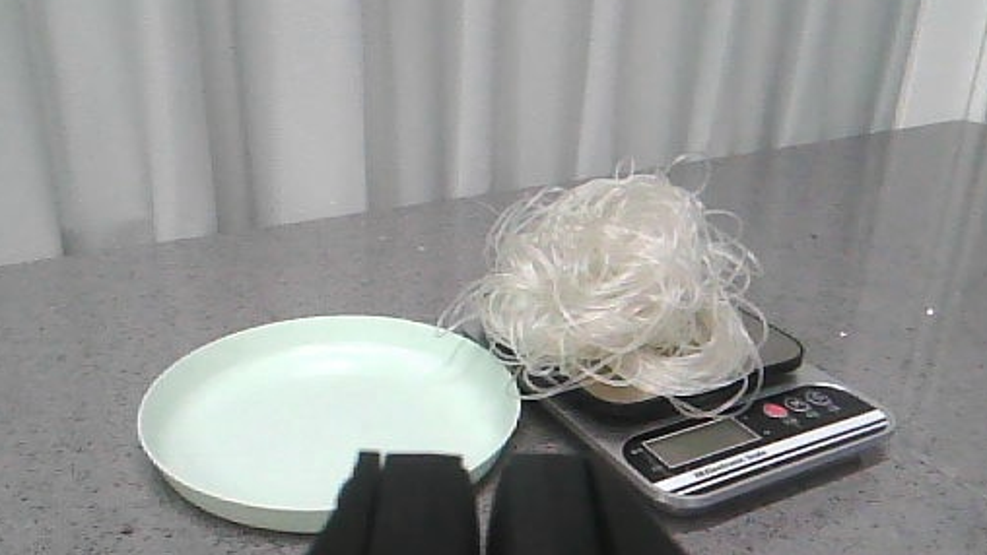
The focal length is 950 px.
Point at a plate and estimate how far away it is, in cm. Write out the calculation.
Position in the image: (259, 420)
Edges: (160, 469), (498, 360)
Apparent span = sqrt((498 - 160)^2 + (469 - 360)^2) = 355 px
True span: about 17.7 cm
Depth = focal length * true span / apparent span = 950 * 17.7 / 355 = 47.4 cm
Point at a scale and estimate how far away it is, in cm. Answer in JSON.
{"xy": [803, 424], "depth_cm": 45.9}
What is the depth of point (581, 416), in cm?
46.1
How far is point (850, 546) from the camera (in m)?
0.41
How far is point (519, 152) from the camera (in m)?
0.88
